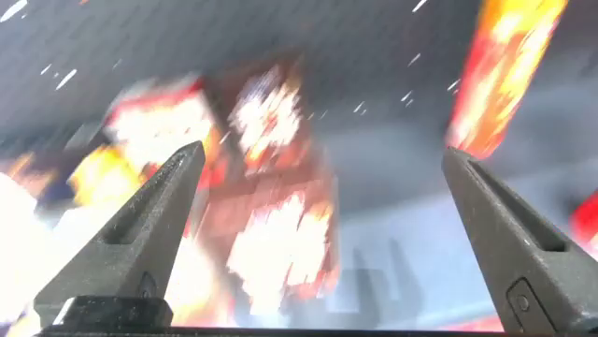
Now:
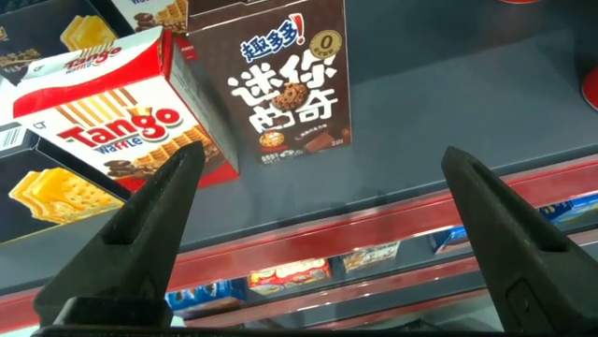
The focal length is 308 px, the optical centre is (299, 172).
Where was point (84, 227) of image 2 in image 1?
out of view
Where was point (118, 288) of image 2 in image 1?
on the gripper
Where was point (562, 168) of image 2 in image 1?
hidden
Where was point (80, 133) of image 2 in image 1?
hidden
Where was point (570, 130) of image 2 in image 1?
hidden
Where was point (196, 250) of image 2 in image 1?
out of view
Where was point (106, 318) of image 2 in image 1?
on the gripper
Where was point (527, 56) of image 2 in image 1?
hidden
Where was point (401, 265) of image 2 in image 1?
out of view
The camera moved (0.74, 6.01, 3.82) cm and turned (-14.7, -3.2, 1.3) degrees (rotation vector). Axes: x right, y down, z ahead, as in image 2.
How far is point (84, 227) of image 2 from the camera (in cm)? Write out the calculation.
Same point in image 1: out of view, so can't triangulate
Depth by eye: about 29.5 cm
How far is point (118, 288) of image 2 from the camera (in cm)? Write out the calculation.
Same point in image 1: it moves with the camera, so can't triangulate
Depth by eye: about 6.9 cm
